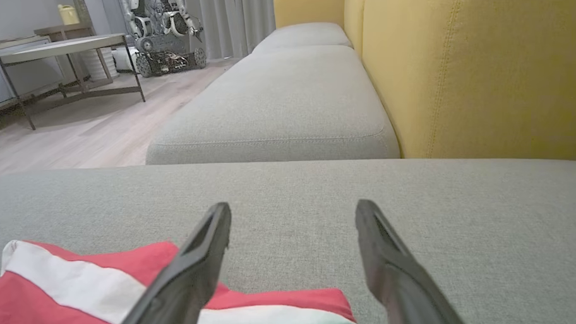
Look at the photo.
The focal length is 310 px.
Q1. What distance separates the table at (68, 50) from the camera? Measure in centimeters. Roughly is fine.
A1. around 195 centimeters

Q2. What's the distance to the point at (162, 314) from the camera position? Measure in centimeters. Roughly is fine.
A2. around 6 centimeters

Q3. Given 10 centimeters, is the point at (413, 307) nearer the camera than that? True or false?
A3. true

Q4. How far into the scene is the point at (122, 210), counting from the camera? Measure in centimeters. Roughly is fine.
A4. around 37 centimeters

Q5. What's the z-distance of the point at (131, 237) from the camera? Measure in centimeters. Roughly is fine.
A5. around 32 centimeters

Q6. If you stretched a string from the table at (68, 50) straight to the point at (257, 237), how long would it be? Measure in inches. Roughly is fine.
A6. around 89 inches

